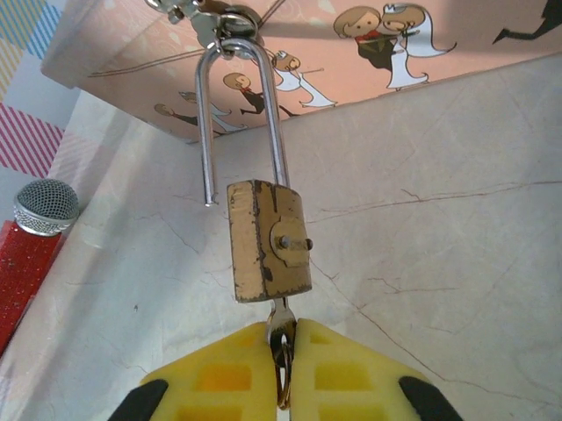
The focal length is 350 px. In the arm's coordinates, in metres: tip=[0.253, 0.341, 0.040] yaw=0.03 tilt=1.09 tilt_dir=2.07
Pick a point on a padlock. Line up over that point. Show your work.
Padlock: at (269, 241)
Going straight down, the gripper lands at: (338, 348)
Error right in the picture: about 0.016 m (measured parallel to the ground, though from here the point appears left of the landing spot)
Error up in the picture: about 0.018 m
Picture right, in the arm's axes = (cos(yaw), sin(yaw)) = (cos(0.03), sin(0.03)) = (1.000, 0.030)
Picture up, in the arm's axes = (-sin(yaw), cos(yaw)) = (-0.030, 1.000)
Move = error right * picture right + error up * picture up = 0.016 * (1.000, 0.030) + 0.018 * (-0.030, 1.000) = (0.015, 0.018) m
Target = tip + move = (0.253, 0.341) + (0.015, 0.018) = (0.268, 0.359) m
Length of the move = sqrt(0.015^2 + 0.018^2) = 0.023 m
Already lined up (within 0.02 m)? 0.023 >= 0.02, so no
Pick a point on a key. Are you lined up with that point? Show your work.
Key: at (280, 329)
Going straight down, the gripper lands at: (338, 348)
Error right in the picture: about 0.006 m (measured parallel to the ground, though from here the point appears left of the landing spot)
Error up in the picture: about 0.002 m
Picture right, in the arm's axes = (cos(yaw), sin(yaw)) = (cos(0.03), sin(0.03)) = (1.000, 0.030)
Picture up, in the arm's axes = (-sin(yaw), cos(yaw)) = (-0.030, 1.000)
Move = error right * picture right + error up * picture up = 0.006 * (1.000, 0.030) + 0.002 * (-0.030, 1.000) = (0.006, 0.002) m
Target = tip + move = (0.253, 0.341) + (0.006, 0.002) = (0.259, 0.343) m
Length of the move = sqrt(0.006^2 + 0.002^2) = 0.006 m
Lined up (within 0.02 m)? 0.006 < 0.02, so yes
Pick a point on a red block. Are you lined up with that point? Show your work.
Red block: at (22, 281)
Going straight down, the gripper lands at: (338, 348)
Error right in the picture: about -0.339 m
Error up in the picture: about 0.077 m
Picture right, in the arm's axes = (cos(yaw), sin(yaw)) = (cos(0.03), sin(0.03)) = (1.000, 0.030)
Picture up, in the arm's axes = (-sin(yaw), cos(yaw)) = (-0.030, 1.000)
Move = error right * picture right + error up * picture up = -0.339 * (1.000, 0.030) + 0.077 * (-0.030, 1.000) = (-0.341, 0.067) m
Target = tip + move = (0.253, 0.341) + (-0.341, 0.067) = (-0.088, 0.408) m
Length of the move = sqrt((-0.341)^2 + 0.067^2) = 0.348 m
Lined up (within 0.02 m)? 0.348 >= 0.02, so no
